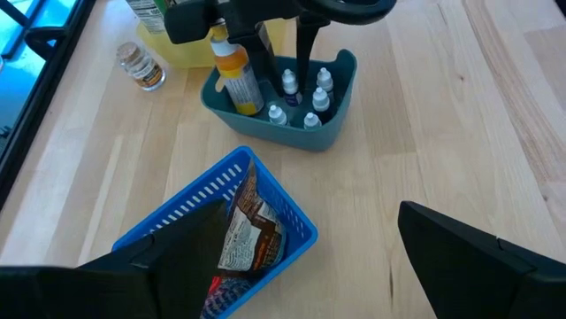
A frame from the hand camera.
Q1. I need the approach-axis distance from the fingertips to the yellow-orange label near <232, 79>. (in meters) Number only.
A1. 0.22

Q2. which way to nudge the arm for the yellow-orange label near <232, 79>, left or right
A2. left

